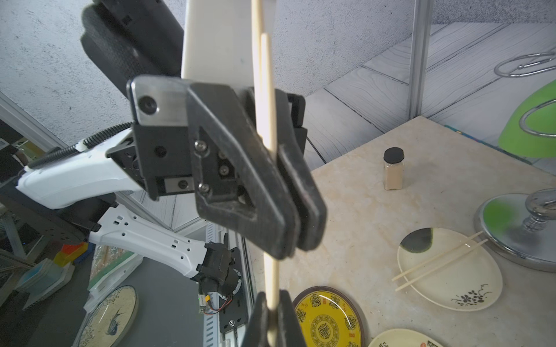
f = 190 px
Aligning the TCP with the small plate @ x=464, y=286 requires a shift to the right.
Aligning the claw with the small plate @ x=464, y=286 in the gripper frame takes 338mm right and 219mm down.
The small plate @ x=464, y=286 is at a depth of 347mm.
